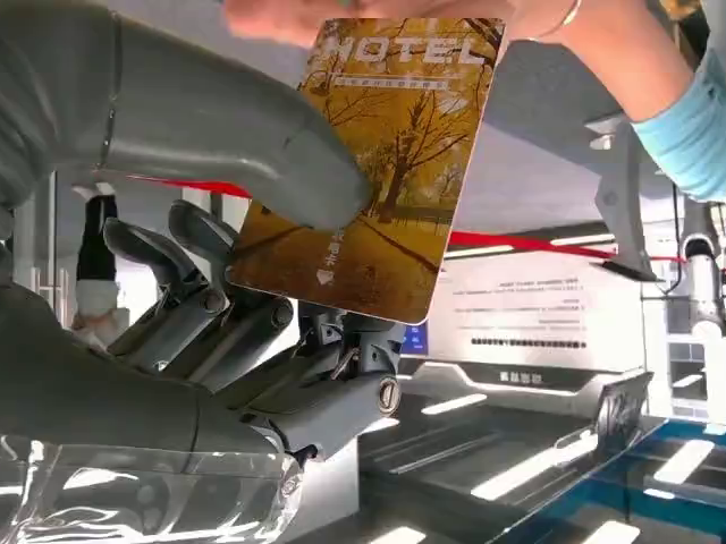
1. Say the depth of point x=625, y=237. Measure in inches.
Around 115.0 inches.
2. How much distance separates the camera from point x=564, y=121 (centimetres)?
Somewhere near 302.4 centimetres.
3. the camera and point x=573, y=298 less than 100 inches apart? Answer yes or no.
No.
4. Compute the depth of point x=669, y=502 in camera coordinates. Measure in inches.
I'd estimate 136.8 inches.
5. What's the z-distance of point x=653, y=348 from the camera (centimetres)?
Estimated at 609.5 centimetres.
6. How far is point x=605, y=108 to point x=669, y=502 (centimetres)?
approx 277.0 centimetres
